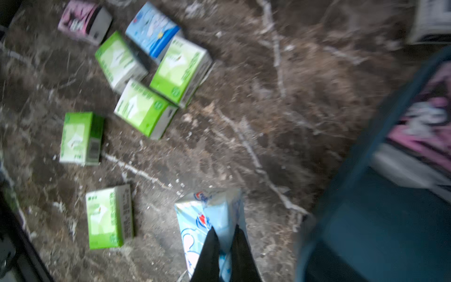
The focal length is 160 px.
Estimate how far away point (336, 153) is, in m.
0.182
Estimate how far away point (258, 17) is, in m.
0.220
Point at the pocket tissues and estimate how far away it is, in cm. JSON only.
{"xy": [180, 70], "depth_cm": 20.7}
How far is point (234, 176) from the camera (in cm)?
20.7
